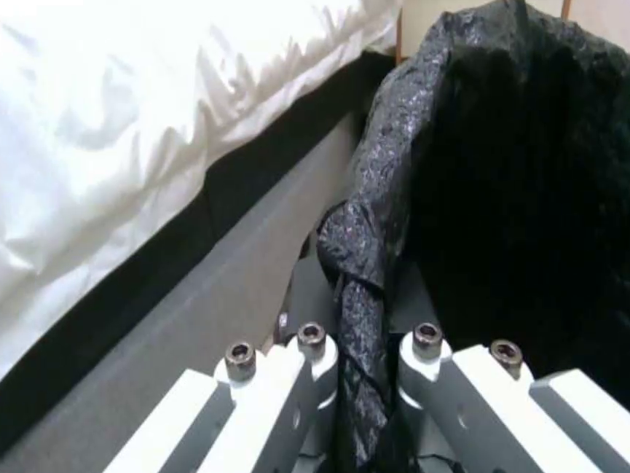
1. From where this photo was taken, how far away is the black bag @ column 374, row 222?
1. 6.4 inches
2. 4.2 inches
2.
2. From where this photo was taken, how far away is the surface at column 61, row 135?
1. 12.2 inches
2. 5.8 inches
3. 2.8 inches
1.
3. From where this photo was taken, how far away is the surface at column 470, row 186?
1. 6.5 inches
2. 4.0 inches
3. 10.8 inches
1.
4. From where this photo was taken, how far away is the surface at column 304, row 85?
1. 25.8 inches
2. 50.8 inches
1.
5. From where this photo was taken, how far away is the surface at column 37, row 137?
1. 2.7 inches
2. 4.4 inches
3. 7.1 inches
4. 11.6 inches
4.
6. From where this photo was taken, how far away is the surface at column 256, row 253?
1. 42.7 inches
2. 25.2 inches
2.
7. In three-dimensional space, how far apart are the surface at column 470, row 186 and the black bag @ column 374, row 222?
1. 9.9 inches
2. 5.6 inches
3. 3.2 inches
4. 17.4 inches
3.
8. Find which of the surface at column 508, row 386 and the surface at column 477, row 104 lies farther from the camera.
1. the surface at column 508, row 386
2. the surface at column 477, row 104
2.
